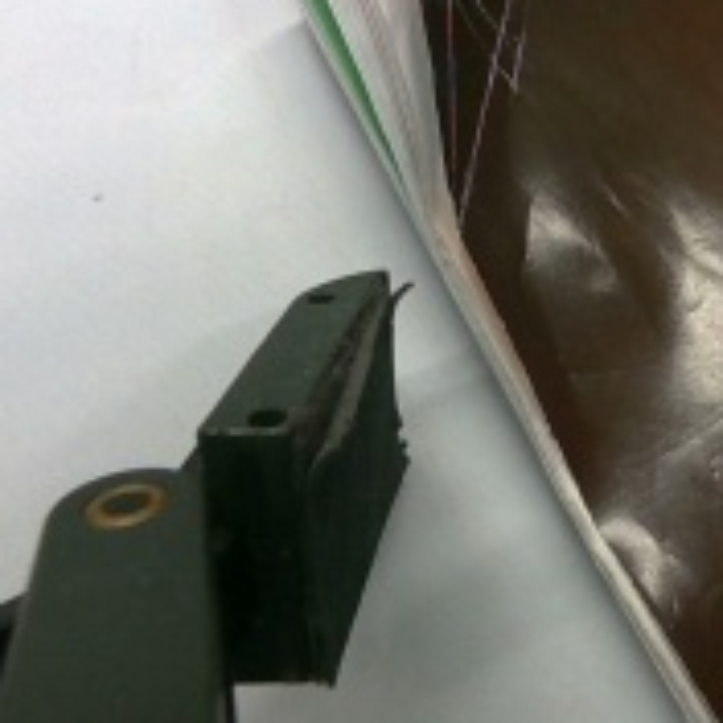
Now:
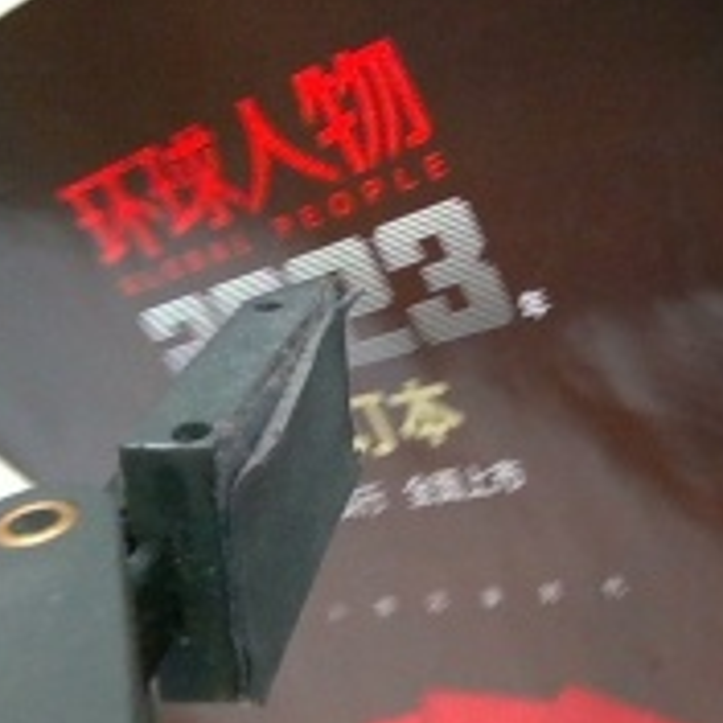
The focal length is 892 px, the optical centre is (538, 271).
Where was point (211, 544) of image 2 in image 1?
on the gripper
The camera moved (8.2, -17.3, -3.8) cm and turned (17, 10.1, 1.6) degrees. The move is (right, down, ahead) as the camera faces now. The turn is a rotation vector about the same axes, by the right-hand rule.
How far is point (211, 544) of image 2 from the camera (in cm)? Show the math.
In image 1: it moves with the camera, so can't triangulate
Estimated depth ≈ 6.7 cm
